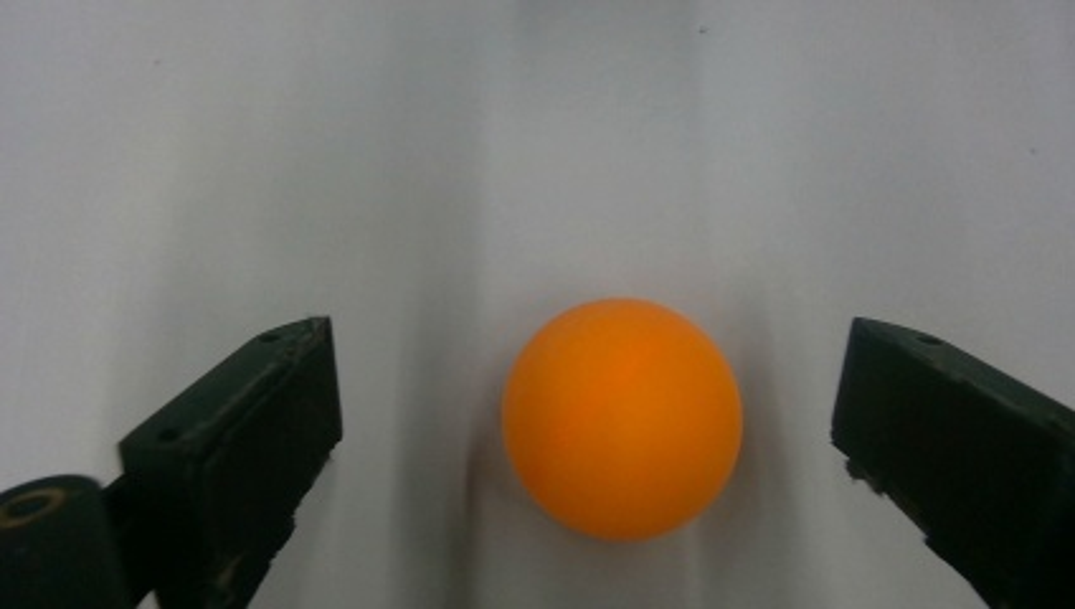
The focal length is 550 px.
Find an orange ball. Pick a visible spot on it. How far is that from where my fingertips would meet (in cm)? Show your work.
Where the fingertips would meet: at (584, 341), depth ≈ 11.4 cm
Orange ball: at (622, 412), depth ≈ 8.2 cm
Ahead = object depth - fingertip depth = 8.2 - 11.4 = -3.2 cm
Right of the fingertips ≈ 0.3 cm
Down from the fingertips ≈ 0.8 cm
Straight-line distance = √(ahead² + right² + down²) = √((-3.2)² + 0.3² + 0.8²) = 3.3 cm
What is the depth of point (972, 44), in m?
0.13
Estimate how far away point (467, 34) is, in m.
0.14
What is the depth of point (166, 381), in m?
0.12
